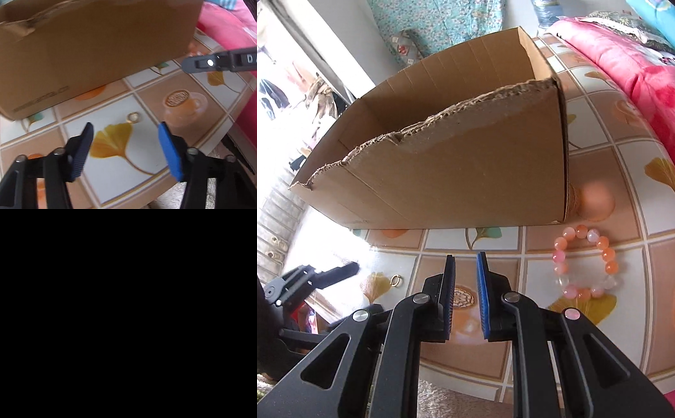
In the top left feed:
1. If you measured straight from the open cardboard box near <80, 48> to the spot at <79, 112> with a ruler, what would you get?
2.8 inches.
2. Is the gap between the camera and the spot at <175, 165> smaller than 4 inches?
Yes.
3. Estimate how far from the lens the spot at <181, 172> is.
2.6 inches.
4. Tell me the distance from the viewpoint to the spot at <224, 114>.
6.2 inches.
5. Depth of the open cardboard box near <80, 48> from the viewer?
4.5 inches.
